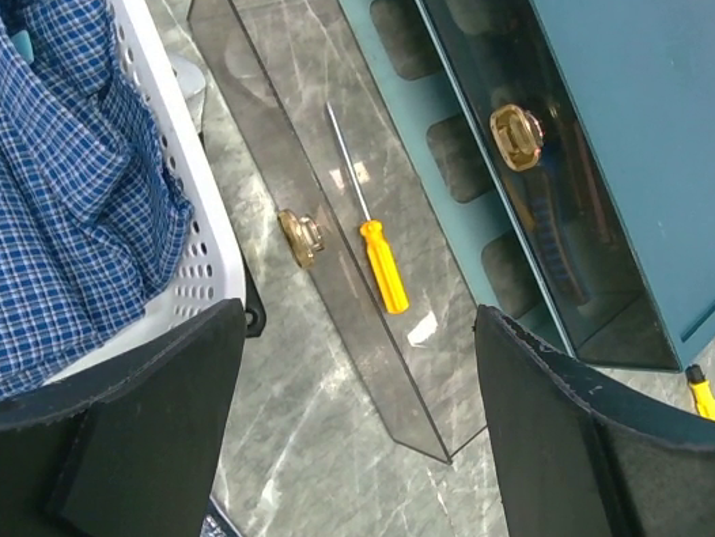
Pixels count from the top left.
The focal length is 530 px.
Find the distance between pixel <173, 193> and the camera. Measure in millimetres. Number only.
275
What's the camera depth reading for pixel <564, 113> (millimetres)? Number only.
294
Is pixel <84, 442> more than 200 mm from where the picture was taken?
No
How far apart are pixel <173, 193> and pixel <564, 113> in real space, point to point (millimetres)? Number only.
219
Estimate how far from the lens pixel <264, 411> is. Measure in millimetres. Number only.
353
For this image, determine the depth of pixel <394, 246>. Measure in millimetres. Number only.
410
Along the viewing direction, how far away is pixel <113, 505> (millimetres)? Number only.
81
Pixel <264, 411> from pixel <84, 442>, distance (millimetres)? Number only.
290
